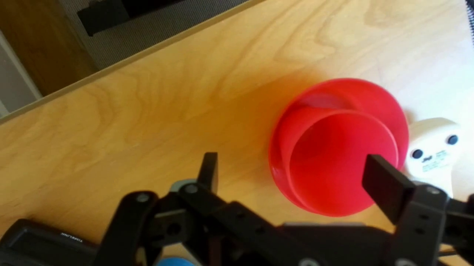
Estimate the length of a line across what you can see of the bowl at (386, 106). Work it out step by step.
Physical size ≈ 11.4 cm
Edges: (291, 201), (384, 89)
Size in the image = √((384 - 291)² + (201 - 89)²) = 146 px
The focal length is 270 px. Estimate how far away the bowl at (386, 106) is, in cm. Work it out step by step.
Depth = focal length × physical size / size in the image = 270 × 11.4 / 146 = 21.1 cm
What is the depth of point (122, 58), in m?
1.022
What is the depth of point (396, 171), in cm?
13.2
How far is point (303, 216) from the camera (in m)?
0.293
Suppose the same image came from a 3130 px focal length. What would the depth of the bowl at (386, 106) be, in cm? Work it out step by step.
Depth = focal length × physical size / size in the image = 3130 × 11.4 / 146 = 244.4 cm
